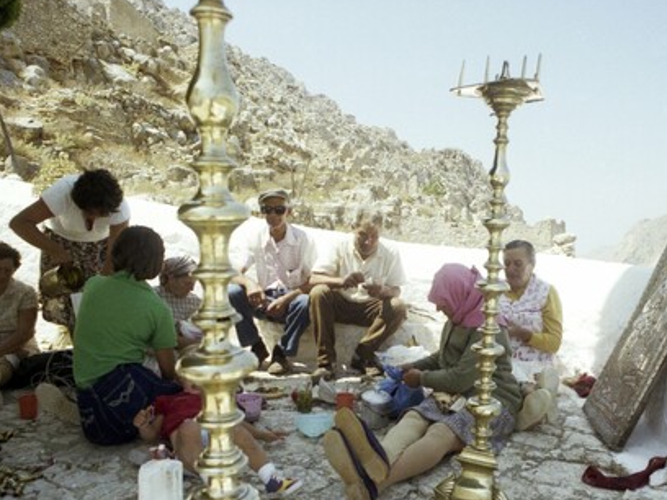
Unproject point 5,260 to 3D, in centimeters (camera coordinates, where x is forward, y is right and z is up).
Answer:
(415, -234, -8)

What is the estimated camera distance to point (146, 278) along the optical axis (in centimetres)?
307

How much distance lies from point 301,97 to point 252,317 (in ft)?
133

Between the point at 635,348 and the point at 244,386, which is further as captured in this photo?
the point at 244,386

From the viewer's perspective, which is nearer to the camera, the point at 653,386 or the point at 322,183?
the point at 653,386

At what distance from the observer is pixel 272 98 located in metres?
34.7

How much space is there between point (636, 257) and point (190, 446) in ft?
66.6

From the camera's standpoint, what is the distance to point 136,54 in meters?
25.4

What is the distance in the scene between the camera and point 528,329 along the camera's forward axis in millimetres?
3969

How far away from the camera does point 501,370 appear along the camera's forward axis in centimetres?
313

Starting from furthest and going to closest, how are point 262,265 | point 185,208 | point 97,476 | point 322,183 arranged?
point 322,183 > point 262,265 > point 97,476 > point 185,208

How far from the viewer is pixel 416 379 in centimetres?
331

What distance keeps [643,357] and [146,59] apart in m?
25.6

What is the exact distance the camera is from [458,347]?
3.16 metres

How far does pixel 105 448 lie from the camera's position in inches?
129

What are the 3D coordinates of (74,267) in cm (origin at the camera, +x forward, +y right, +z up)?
(434, -195, -14)

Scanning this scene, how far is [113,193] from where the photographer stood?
4028mm

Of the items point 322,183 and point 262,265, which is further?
point 322,183

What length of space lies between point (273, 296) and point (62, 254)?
5.60 feet

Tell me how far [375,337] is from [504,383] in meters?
1.67

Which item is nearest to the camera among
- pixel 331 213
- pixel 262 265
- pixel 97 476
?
pixel 97 476

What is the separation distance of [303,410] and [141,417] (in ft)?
3.71

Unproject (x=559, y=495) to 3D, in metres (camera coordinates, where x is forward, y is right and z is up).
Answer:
(2.74, 1.18, -1.28)
